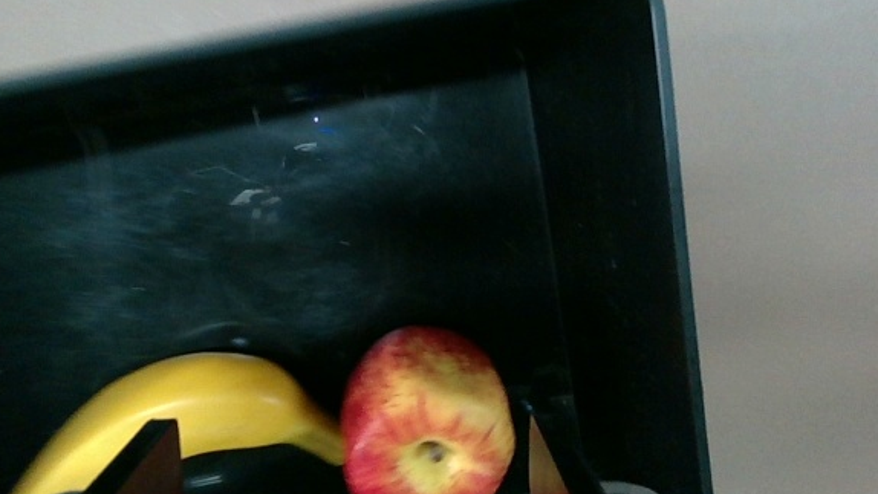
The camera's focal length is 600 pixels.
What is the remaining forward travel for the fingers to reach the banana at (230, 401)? 7.5 centimeters
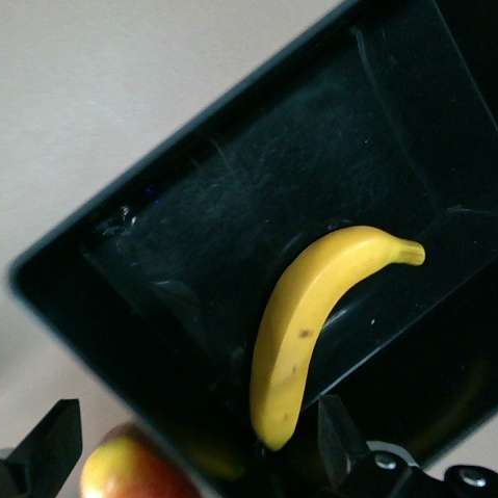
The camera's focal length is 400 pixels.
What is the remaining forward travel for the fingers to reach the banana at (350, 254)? 11.3 centimeters
